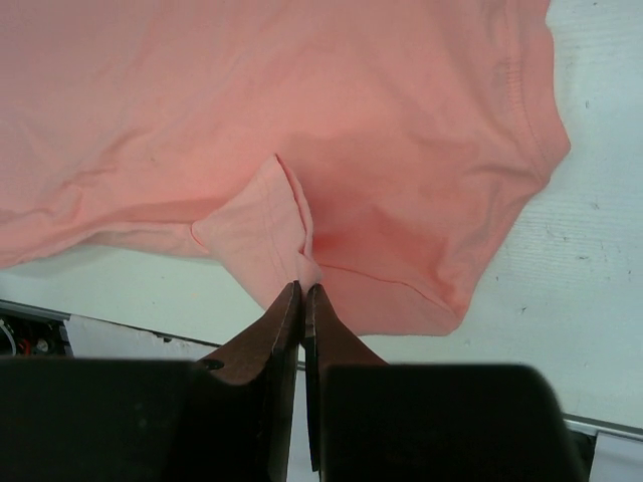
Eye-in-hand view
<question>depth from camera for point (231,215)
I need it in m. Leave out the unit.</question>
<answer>0.271</answer>
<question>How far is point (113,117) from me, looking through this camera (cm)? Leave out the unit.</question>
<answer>37.9</answer>
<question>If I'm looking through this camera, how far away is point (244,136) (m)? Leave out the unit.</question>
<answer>0.334</answer>
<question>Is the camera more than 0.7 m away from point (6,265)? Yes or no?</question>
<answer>No</answer>
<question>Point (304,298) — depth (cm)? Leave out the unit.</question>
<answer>13.2</answer>
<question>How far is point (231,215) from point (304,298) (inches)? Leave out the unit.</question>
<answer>6.1</answer>
